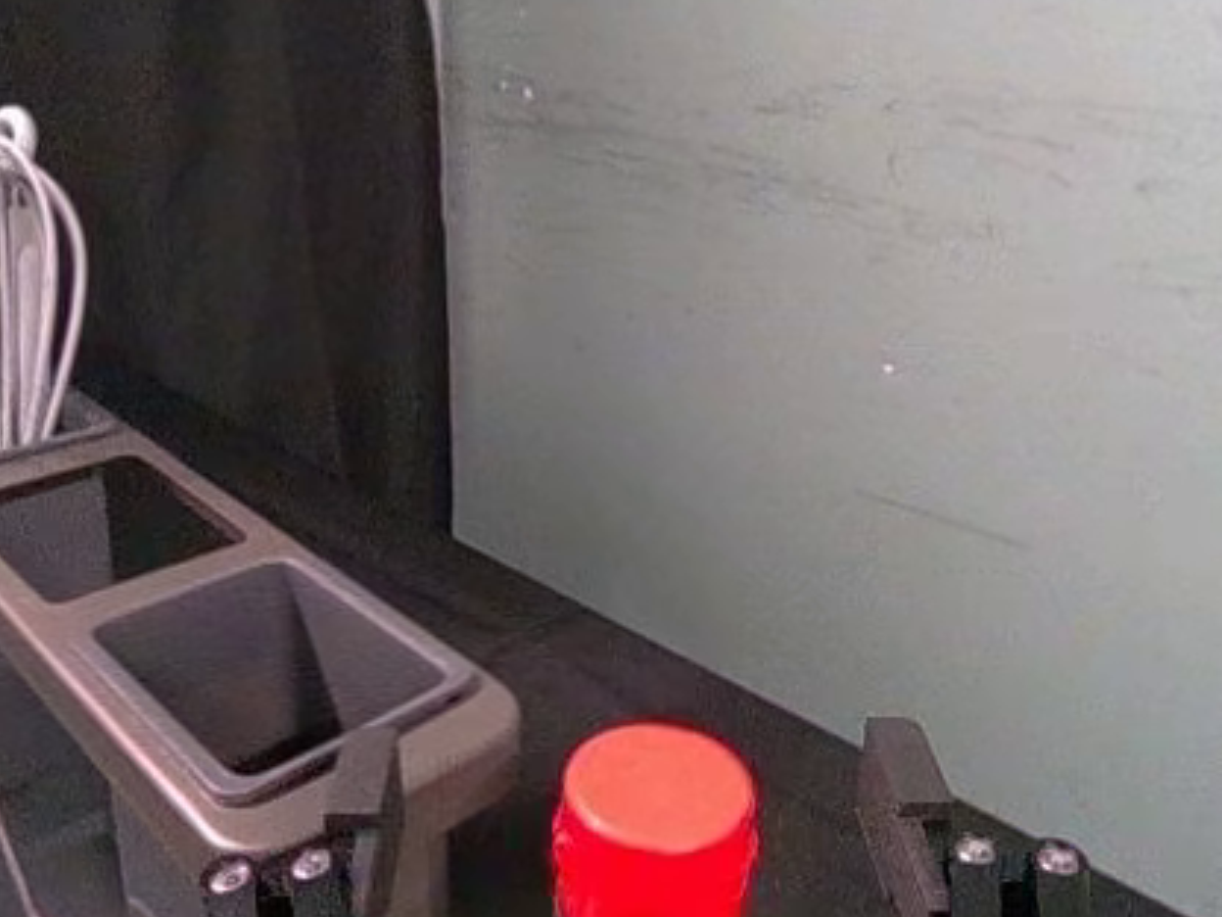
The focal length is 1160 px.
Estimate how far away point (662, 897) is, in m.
0.172
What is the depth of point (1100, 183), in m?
0.638
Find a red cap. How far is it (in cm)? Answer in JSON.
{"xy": [656, 842], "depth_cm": 17.1}
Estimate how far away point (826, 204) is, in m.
0.759
